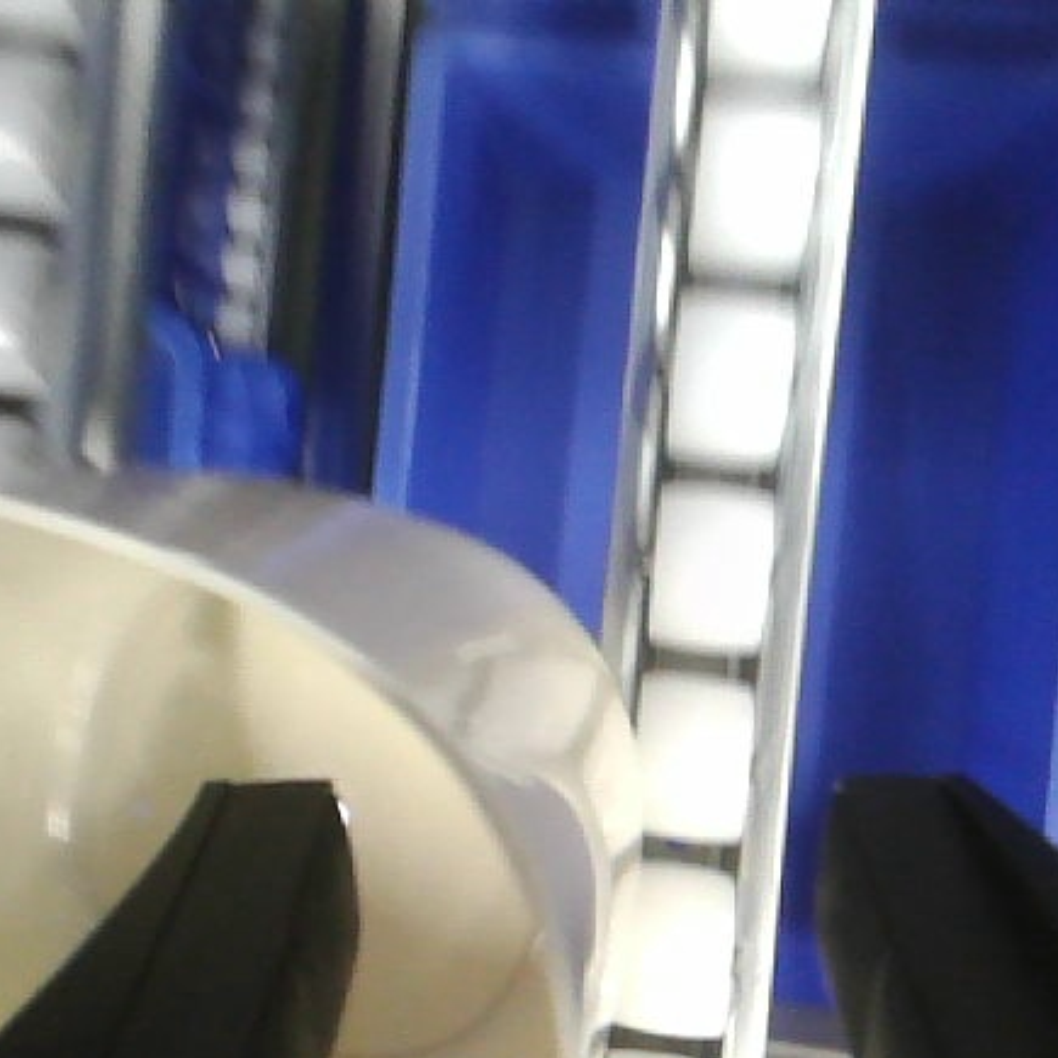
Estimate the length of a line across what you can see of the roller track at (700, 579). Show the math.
Actual span: about 3.7 cm
Opposite edges: (614, 571), (805, 590)
Apparent span = sqrt((805 - 614)^2 + (590 - 571)^2) = 192 px
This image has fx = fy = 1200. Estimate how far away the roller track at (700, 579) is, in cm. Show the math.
Depth = focal length * actual span / apparent span = 1200 * 3.7 / 192 = 23.1 cm
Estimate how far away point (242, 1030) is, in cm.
8.3
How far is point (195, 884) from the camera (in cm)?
10.0
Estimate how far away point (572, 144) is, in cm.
66.6
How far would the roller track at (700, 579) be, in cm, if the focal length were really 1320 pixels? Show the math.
Depth = focal length * actual span / apparent span = 1320 * 3.7 / 192 = 25.4 cm
